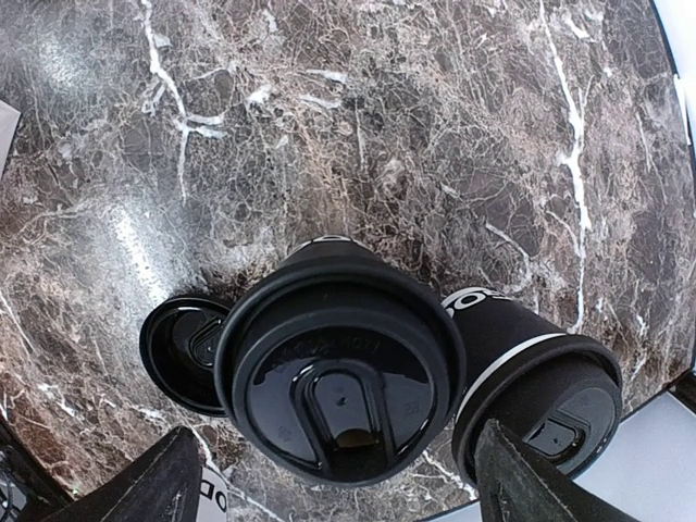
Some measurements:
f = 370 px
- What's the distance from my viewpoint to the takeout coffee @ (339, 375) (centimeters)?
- 11.0 cm
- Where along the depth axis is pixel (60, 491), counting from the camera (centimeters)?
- 28.3 cm
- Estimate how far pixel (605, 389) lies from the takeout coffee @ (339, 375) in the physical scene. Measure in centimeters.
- 11.2 cm
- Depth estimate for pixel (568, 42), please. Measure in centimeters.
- 19.1 cm
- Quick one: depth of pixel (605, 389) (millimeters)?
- 121 mm
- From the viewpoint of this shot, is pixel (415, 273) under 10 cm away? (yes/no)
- No
